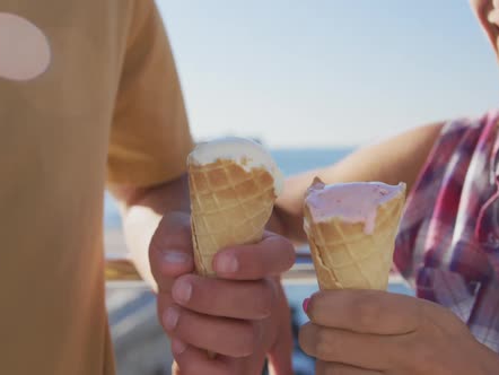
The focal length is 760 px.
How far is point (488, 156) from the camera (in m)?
0.718
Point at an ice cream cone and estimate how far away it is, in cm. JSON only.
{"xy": [229, 198], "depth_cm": 48.4}
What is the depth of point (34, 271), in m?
0.499
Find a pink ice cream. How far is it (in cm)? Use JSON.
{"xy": [350, 201], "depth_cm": 46.6}
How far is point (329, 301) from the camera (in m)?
0.460
